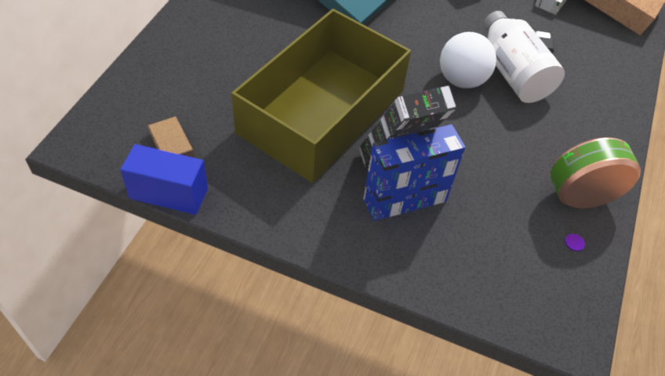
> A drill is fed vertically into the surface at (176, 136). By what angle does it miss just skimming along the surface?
90°
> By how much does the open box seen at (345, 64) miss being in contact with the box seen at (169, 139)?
0.055 m
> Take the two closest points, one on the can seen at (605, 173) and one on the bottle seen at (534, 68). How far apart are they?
0.120 m
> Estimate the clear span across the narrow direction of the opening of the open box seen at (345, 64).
0.107 m
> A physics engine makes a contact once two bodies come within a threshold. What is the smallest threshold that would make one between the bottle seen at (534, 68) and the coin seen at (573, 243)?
0.186 m
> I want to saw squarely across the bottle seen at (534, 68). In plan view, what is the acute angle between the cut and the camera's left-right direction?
25°
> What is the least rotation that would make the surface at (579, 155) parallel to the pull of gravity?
48°
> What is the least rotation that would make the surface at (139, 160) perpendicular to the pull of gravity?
0°
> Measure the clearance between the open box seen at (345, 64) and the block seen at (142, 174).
0.077 m
